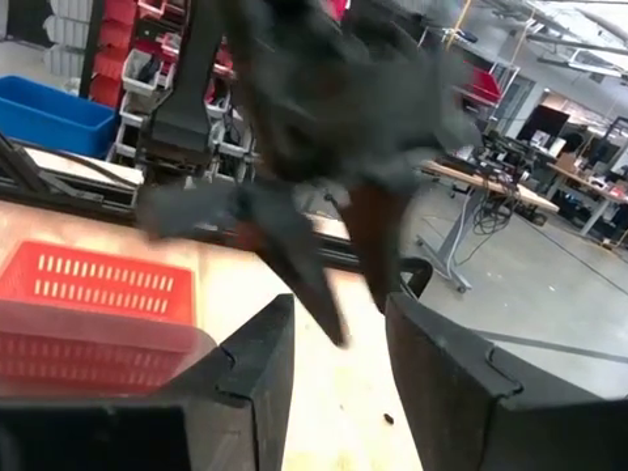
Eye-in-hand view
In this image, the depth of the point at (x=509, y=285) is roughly 3.4 m.
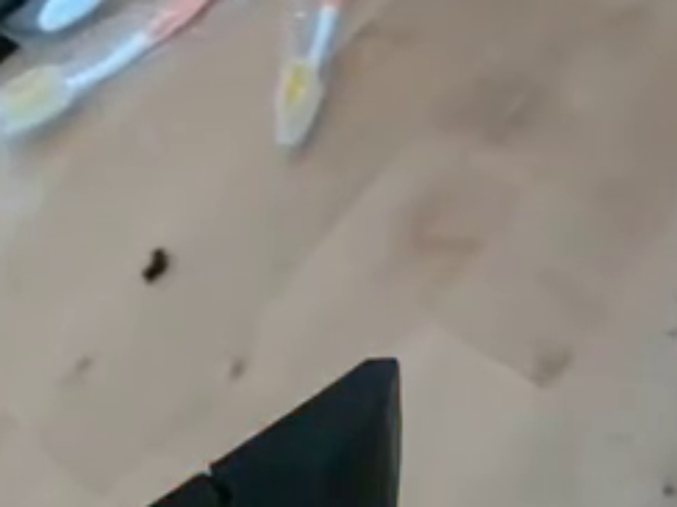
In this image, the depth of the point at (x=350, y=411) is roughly 0.1 m.
